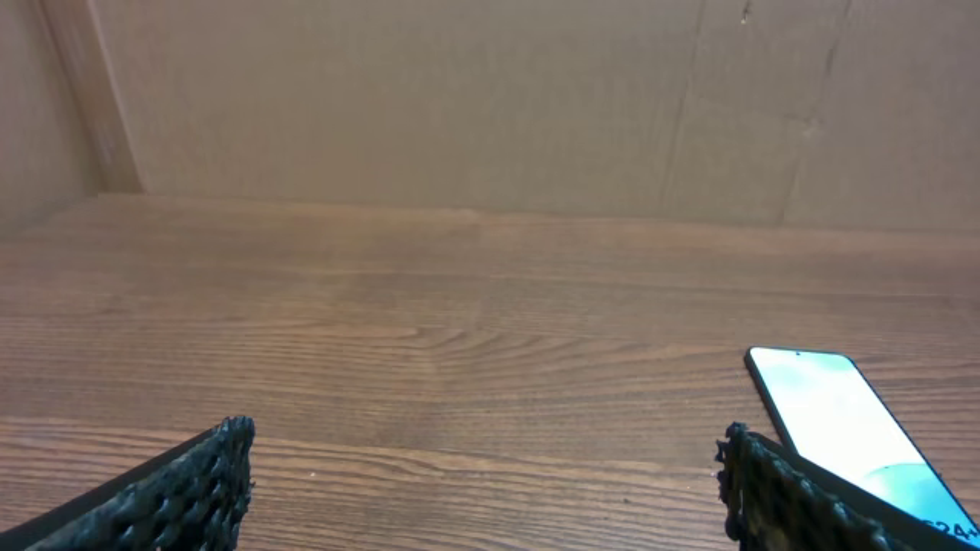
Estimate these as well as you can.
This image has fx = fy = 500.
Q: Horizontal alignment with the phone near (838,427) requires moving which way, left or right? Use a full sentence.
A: With respect to the fingers, the phone near (838,427) is located on the right.
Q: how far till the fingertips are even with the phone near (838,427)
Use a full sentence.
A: For the fingertips to be even with the phone near (838,427), the arm must advance 0.168 m.
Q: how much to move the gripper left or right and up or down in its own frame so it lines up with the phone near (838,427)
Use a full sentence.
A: To line the gripper up with the phone near (838,427) in its own frame, it should move 0.220 m to the right and 0.151 m down.
